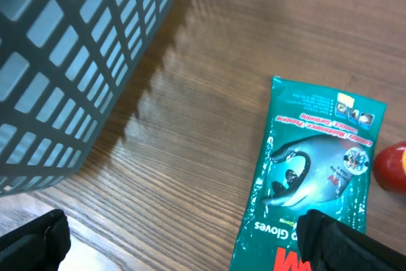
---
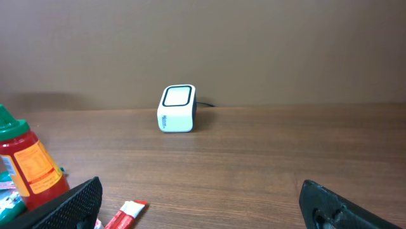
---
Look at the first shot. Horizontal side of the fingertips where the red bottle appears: right
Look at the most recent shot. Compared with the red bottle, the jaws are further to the right in the image.
